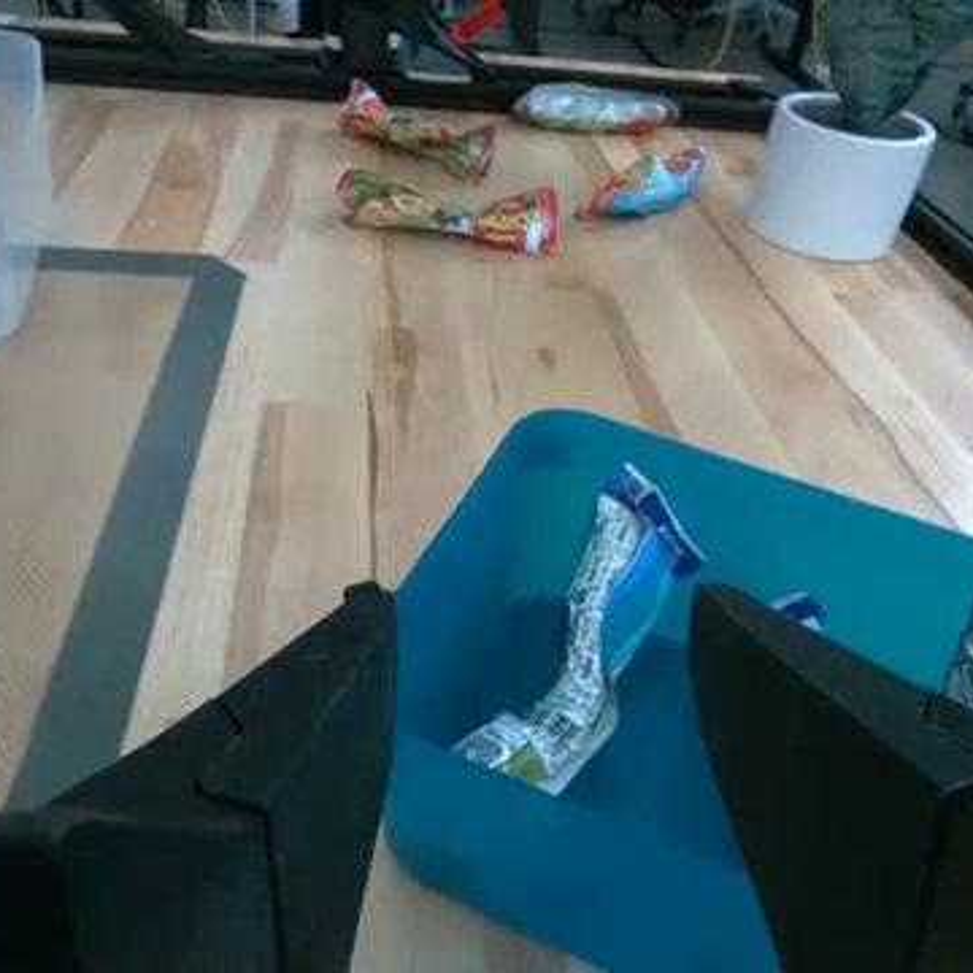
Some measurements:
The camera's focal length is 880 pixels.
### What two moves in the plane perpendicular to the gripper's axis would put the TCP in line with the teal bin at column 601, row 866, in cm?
1.4 centimetres to the right, 7.6 centimetres down

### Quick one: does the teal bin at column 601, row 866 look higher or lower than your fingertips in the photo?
lower

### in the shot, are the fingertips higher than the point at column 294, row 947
yes

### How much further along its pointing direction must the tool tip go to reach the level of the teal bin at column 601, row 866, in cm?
approximately 4.0 centimetres

